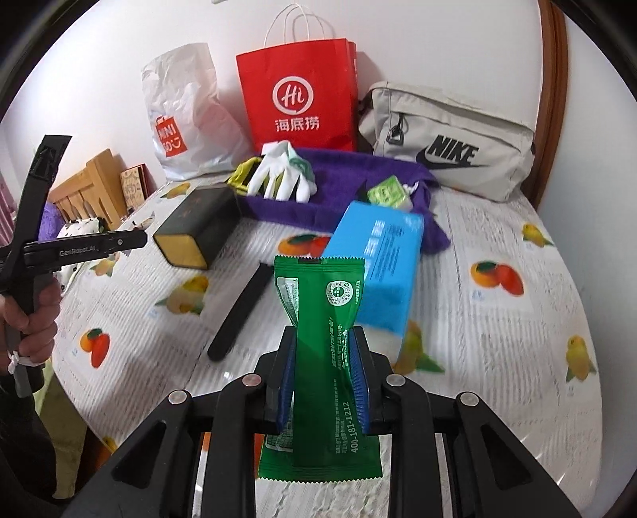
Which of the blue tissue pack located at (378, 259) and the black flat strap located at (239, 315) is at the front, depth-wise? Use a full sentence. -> Looking at the blue tissue pack located at (378, 259) and the black flat strap located at (239, 315), what sits nearer the lens is the blue tissue pack.
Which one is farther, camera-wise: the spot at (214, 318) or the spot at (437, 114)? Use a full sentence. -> Of the spot at (214, 318) and the spot at (437, 114), the one farther from the camera is the spot at (437, 114).
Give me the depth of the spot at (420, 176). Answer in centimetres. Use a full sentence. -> The z-distance from the camera to the spot at (420, 176) is 36.8 centimeters.
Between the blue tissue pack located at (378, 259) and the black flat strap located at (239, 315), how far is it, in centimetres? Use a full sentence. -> The Euclidean distance from the black flat strap located at (239, 315) to the blue tissue pack located at (378, 259) measures 15.2 centimeters.
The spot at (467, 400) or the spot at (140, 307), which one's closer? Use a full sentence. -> In the comparison between the spot at (140, 307) and the spot at (467, 400), the closer to the camera is the spot at (467, 400).
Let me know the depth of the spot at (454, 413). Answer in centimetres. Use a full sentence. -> In camera coordinates, the spot at (454, 413) has a depth of 6.2 centimeters.
